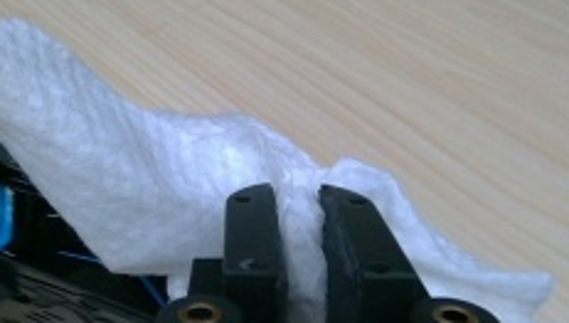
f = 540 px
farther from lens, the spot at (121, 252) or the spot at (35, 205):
spot at (35, 205)
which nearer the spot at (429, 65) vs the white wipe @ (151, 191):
white wipe @ (151, 191)
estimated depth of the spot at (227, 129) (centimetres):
12
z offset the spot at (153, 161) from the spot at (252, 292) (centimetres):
3
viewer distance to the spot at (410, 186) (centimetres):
23
